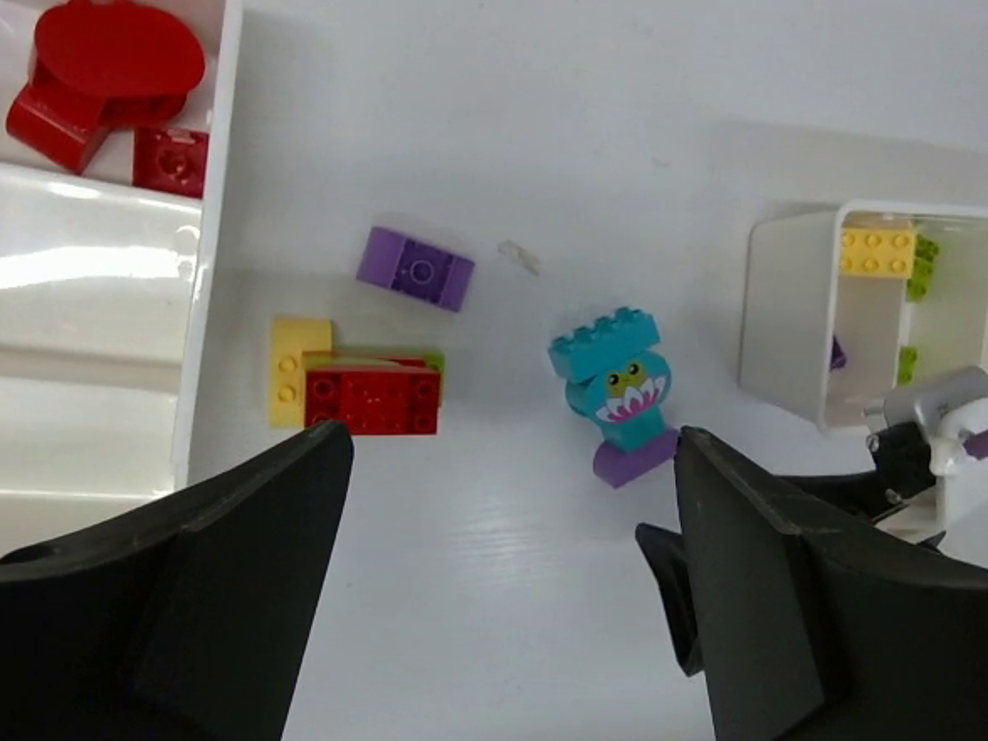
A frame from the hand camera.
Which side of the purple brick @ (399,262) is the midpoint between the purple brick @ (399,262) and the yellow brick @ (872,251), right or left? right
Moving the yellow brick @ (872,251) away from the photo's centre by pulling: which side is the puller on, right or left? right
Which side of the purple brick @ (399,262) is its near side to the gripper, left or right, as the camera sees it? right
